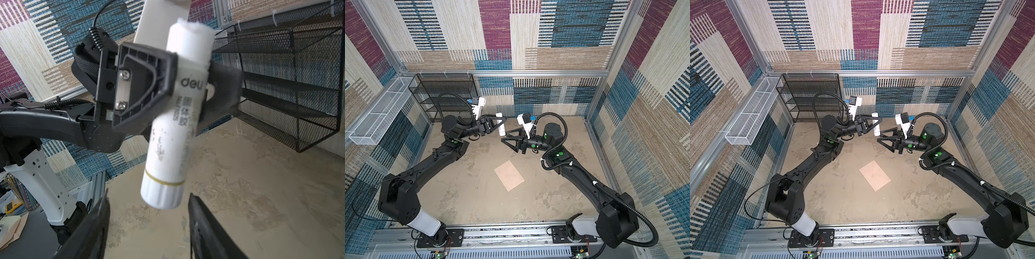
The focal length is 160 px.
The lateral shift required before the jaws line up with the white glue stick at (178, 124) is 0.015 m right.
